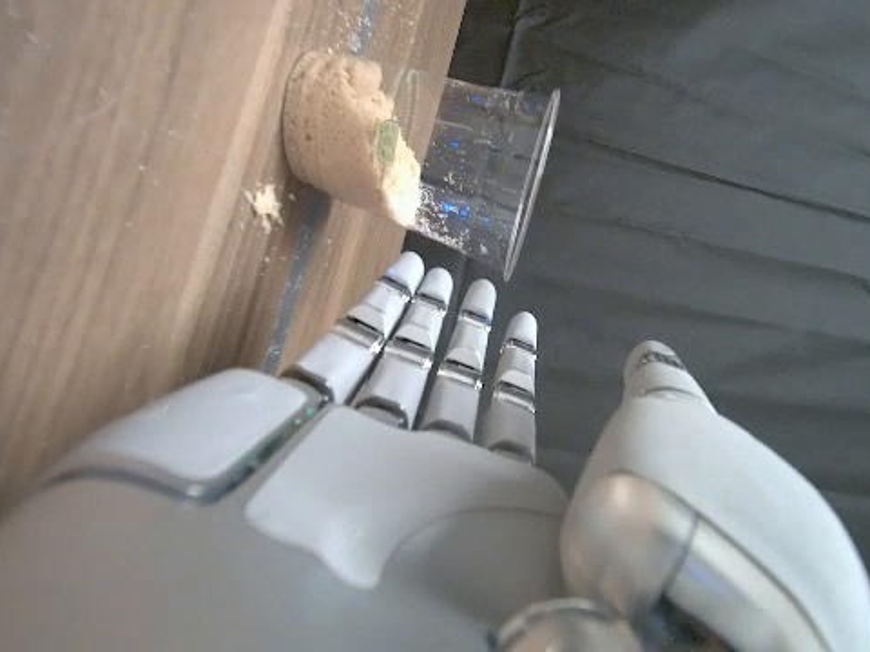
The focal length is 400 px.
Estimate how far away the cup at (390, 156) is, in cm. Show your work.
Actual size ~ 12.5 cm
Edge pixels: (282, 135), (537, 185)
Size in pixels = sqrt((537 - 282)**2 + (185 - 135)**2) = 260 px
Distance from the camera = focal length * actual size / size in pixels = 400 * 12.5 / 260 = 19.2 cm
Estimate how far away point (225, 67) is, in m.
0.15
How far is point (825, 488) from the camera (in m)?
0.58
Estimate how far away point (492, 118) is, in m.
0.19
